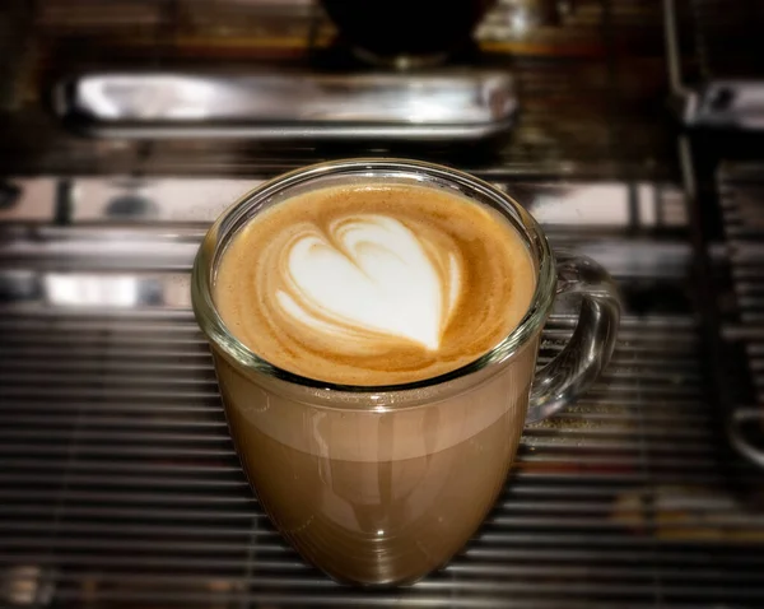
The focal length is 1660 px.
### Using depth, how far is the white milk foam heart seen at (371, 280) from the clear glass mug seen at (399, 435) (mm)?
Approximately 52 mm.

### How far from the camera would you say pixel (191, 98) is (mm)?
Approximately 570 mm.

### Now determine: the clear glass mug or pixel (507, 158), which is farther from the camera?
Pixel (507, 158).

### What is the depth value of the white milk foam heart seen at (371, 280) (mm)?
Approximately 420 mm.

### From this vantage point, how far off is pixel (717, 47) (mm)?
Approximately 600 mm.

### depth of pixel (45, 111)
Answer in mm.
Approximately 575 mm.

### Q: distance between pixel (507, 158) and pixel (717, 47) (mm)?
Approximately 106 mm.

